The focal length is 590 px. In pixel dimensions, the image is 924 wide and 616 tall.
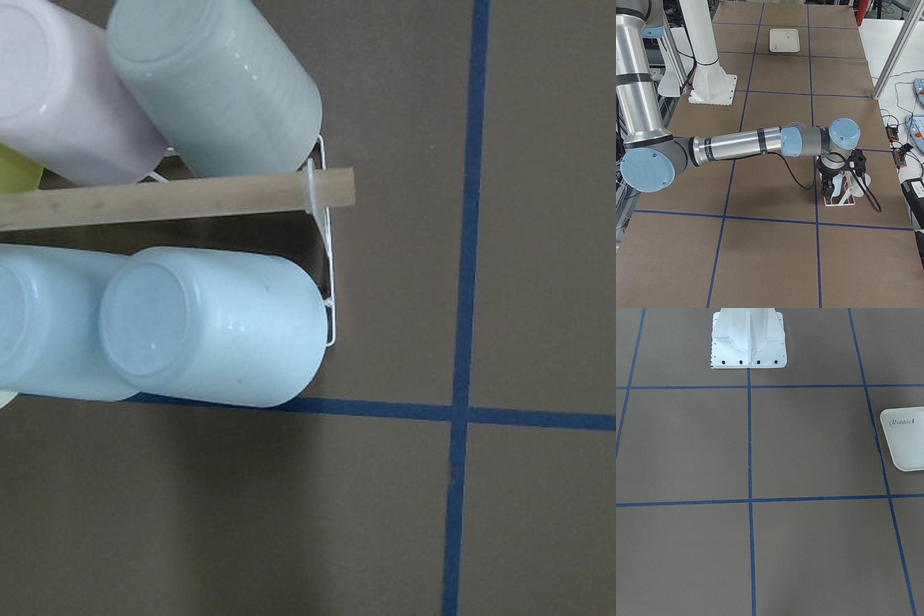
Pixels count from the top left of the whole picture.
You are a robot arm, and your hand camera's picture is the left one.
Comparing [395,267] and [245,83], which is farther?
[395,267]

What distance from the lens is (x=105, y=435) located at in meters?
0.386

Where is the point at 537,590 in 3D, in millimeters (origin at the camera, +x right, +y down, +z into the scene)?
(141, 175, 371)

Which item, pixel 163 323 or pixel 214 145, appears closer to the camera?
pixel 163 323

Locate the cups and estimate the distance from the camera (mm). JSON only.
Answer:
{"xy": [207, 329], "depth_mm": 217}

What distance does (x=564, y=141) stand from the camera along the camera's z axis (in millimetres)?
369

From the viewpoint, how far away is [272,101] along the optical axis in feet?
0.826

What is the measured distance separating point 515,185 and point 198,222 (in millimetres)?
200

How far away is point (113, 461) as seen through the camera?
1.264 feet

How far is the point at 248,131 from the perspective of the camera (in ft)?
0.828

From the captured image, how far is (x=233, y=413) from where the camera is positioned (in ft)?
1.250

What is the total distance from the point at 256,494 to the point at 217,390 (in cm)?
16.6

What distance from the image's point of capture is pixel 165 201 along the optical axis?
8.06 inches

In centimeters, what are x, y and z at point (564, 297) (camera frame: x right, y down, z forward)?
(15.7, -0.7, 36.9)

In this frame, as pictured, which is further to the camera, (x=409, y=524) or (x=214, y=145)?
(x=409, y=524)

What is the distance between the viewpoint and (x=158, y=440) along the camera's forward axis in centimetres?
38.4

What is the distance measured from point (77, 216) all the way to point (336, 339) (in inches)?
8.01

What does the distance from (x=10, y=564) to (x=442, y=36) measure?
0.443 meters
